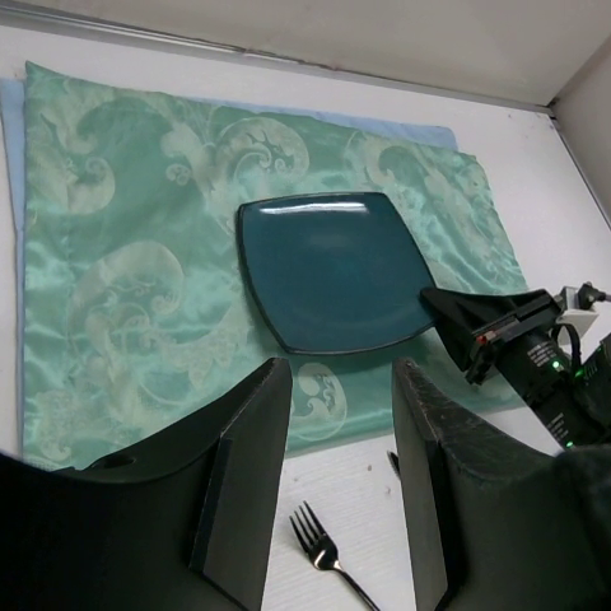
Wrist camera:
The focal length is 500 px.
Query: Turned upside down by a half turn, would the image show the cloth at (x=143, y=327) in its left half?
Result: no
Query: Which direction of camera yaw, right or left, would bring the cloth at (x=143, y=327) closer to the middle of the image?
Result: left
